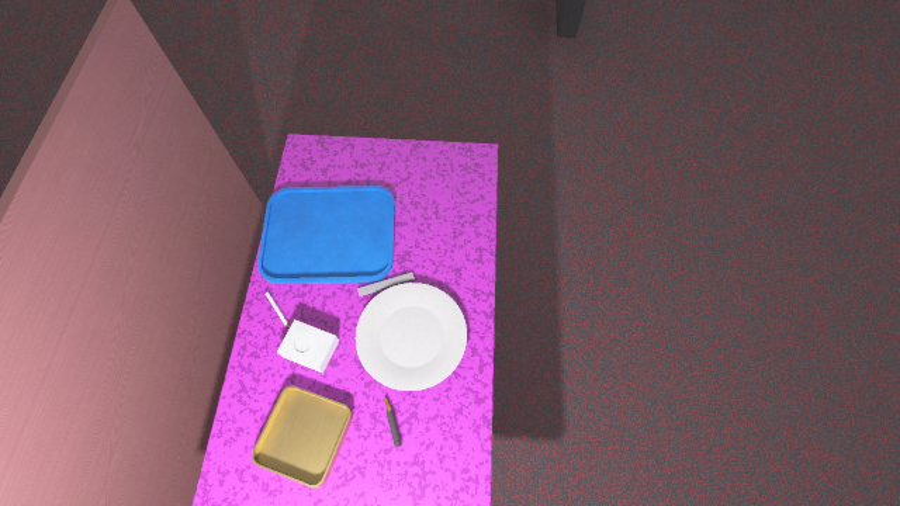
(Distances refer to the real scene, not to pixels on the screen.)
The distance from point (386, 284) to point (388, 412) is 27.4 cm.
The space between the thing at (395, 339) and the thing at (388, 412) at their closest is 1.8 cm.
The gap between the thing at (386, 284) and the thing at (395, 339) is 1.2 cm.
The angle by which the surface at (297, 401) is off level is 1 deg.
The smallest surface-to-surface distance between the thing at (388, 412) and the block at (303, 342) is 13.8 cm.
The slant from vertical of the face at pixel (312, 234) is 90 deg.
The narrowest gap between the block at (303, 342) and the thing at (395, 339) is 3.7 cm.
